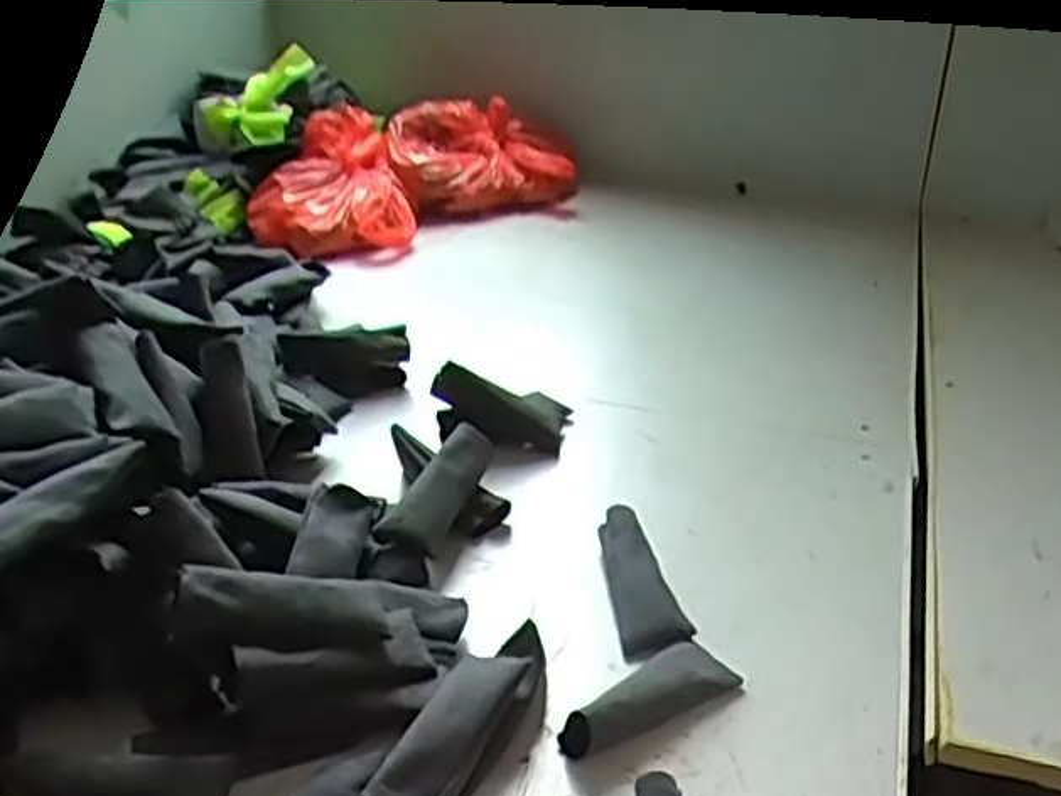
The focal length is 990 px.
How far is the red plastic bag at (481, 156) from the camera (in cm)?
114.4
